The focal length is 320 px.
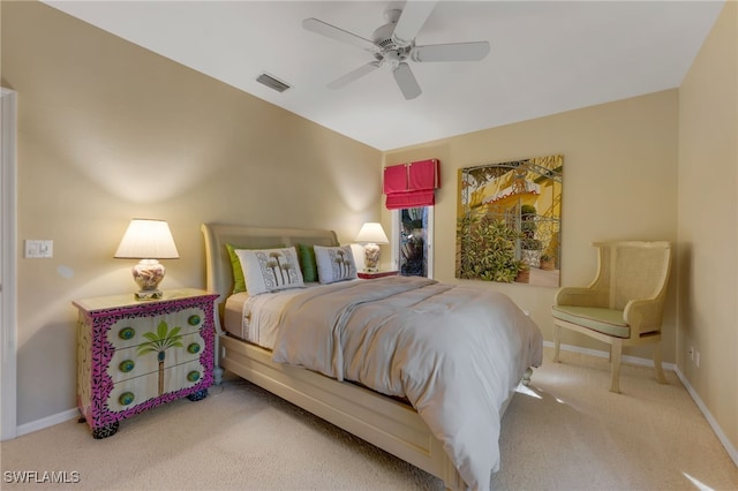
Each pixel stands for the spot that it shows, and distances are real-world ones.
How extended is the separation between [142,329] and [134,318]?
90 millimetres

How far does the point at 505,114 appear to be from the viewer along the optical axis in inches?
145

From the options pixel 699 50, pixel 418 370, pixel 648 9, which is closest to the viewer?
pixel 418 370

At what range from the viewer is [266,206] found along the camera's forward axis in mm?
3486

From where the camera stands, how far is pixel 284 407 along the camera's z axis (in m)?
2.31

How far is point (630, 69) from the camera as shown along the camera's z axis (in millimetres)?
2740

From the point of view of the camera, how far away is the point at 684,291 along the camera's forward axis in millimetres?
2793

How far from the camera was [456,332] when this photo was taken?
1593 millimetres

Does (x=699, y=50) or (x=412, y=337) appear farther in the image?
(x=699, y=50)

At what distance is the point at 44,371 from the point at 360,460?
2.13 m

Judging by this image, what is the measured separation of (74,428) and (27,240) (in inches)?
48.9

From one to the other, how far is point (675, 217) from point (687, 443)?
6.87ft

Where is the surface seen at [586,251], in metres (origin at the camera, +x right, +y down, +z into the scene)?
(2.40, 0.07, 3.48)

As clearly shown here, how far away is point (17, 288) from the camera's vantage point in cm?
196

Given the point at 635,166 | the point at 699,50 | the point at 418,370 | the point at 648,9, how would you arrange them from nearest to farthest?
1. the point at 418,370
2. the point at 648,9
3. the point at 699,50
4. the point at 635,166

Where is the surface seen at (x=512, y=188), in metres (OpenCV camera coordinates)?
(1.77, -0.70, 3.88)

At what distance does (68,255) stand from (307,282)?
73.2 inches

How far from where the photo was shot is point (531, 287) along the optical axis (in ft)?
12.5

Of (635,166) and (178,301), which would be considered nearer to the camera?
(178,301)

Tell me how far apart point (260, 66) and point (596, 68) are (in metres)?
2.93

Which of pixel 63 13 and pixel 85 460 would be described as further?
pixel 63 13

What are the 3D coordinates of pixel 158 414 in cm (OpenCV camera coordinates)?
(-147, 118, 220)

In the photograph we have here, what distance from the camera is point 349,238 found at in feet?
15.2
